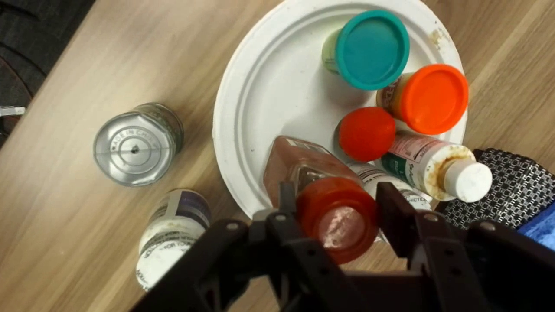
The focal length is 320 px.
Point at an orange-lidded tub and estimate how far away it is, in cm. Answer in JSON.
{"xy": [434, 99], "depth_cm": 22.8}
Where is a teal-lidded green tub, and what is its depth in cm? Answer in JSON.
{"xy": [372, 50], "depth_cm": 21.2}
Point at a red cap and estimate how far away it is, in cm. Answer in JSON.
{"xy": [338, 221], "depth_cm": 15.2}
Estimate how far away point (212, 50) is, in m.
0.243
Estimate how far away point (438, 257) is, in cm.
9.5
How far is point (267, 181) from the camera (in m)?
0.238
